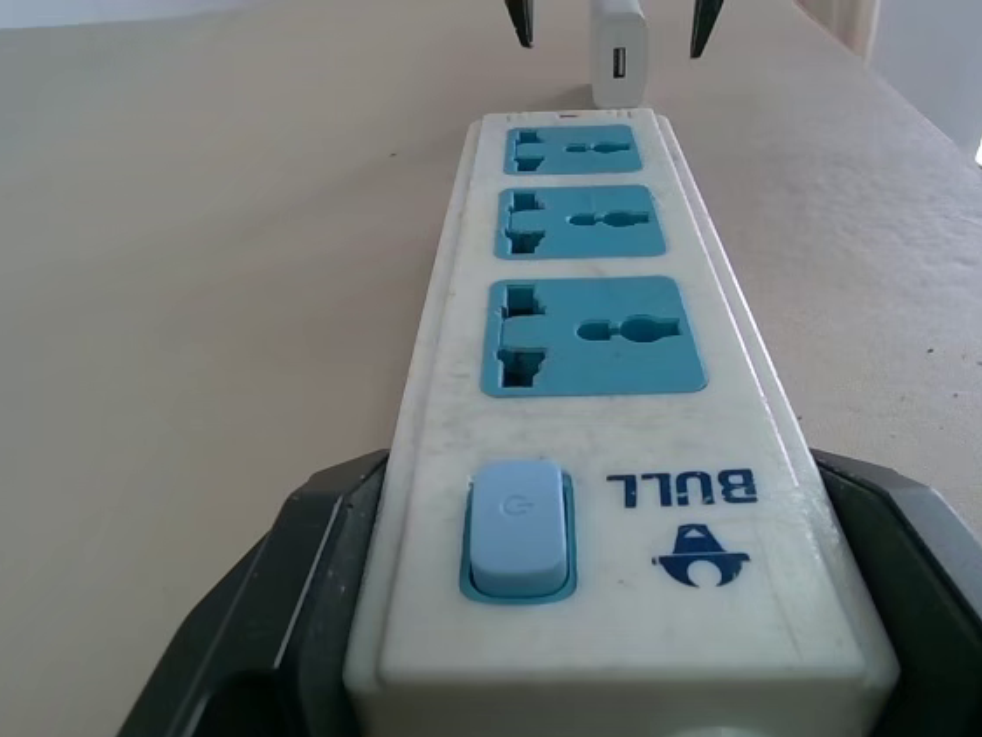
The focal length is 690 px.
(1) Find the true width of the pale blue switch @ (516, 533). (in cm) A rough figure will do.
Solution: 1cm
